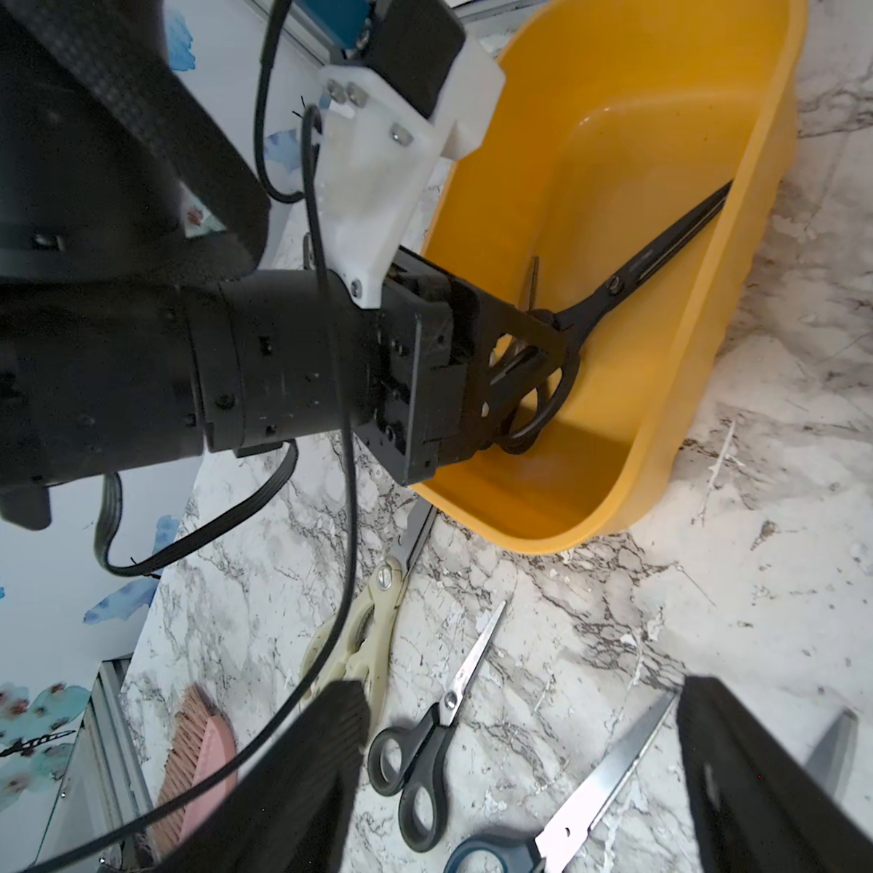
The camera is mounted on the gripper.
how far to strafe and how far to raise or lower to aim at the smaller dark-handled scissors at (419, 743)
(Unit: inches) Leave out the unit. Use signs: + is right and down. [-2.0, +7.2]
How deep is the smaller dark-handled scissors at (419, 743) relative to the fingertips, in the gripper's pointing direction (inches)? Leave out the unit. 4.4
